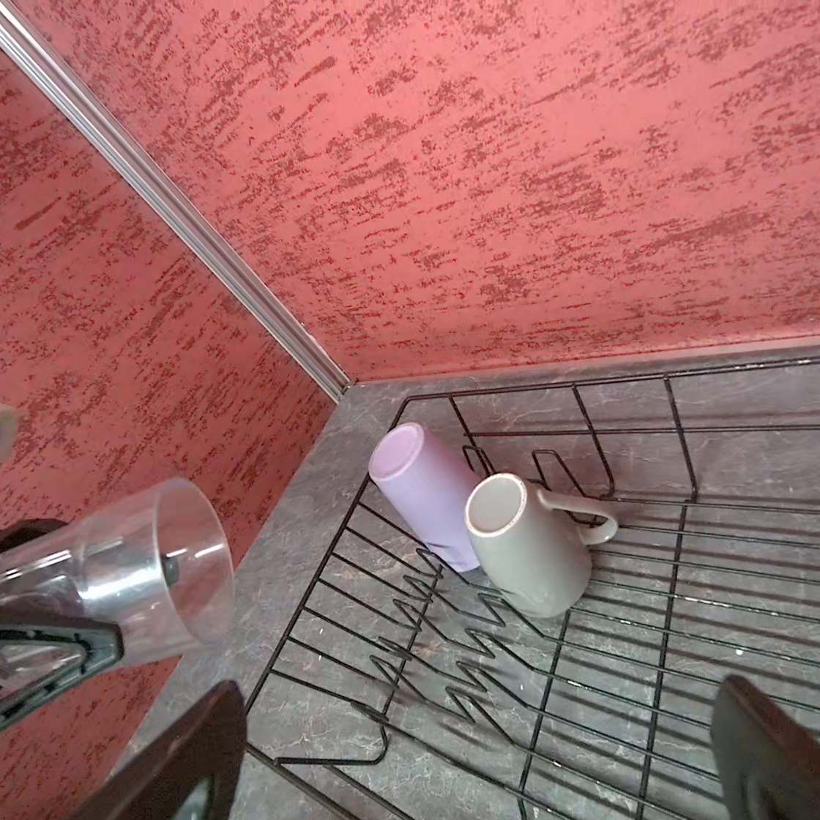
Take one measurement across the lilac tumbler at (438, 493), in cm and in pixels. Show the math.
Real size ~ 7.1 cm
Opposite edges: (407, 524), (467, 466)
Size in pixels = sqrt((467 - 407)**2 + (524 - 466)**2) = 83 px
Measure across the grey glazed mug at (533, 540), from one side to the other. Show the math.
Real size ~ 9.3 cm
Opposite edges: (513, 605), (549, 492)
Size in pixels = sqrt((549 - 513)**2 + (605 - 492)**2) = 119 px
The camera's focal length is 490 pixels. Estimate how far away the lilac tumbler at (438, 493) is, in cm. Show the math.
Depth = focal length * real size / size in pixels = 490 * 7.1 / 83 = 41.9 cm
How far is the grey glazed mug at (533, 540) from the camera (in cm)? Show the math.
Depth = focal length * real size / size in pixels = 490 * 9.3 / 119 = 38.3 cm
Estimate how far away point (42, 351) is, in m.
0.603
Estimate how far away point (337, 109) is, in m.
0.500
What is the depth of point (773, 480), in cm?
41.1
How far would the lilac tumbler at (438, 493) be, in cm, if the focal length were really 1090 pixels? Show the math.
Depth = focal length * real size / size in pixels = 1090 * 7.1 / 83 = 93.2 cm
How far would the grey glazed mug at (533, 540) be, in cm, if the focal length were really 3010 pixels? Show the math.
Depth = focal length * real size / size in pixels = 3010 * 9.3 / 119 = 235.2 cm
